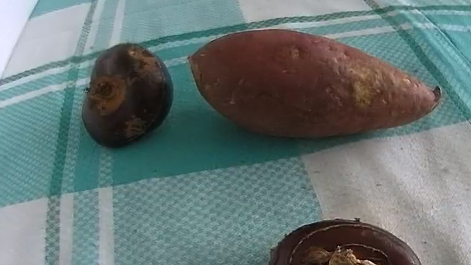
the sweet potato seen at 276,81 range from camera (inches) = 5
